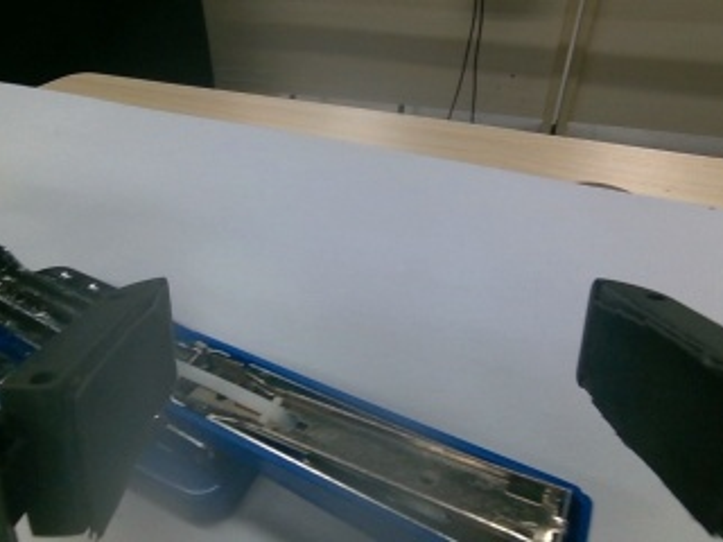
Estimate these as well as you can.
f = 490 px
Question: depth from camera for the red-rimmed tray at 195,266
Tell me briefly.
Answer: I don't see any red-rimmed tray in this image.

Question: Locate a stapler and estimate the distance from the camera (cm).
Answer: 328,434, 11.7 cm

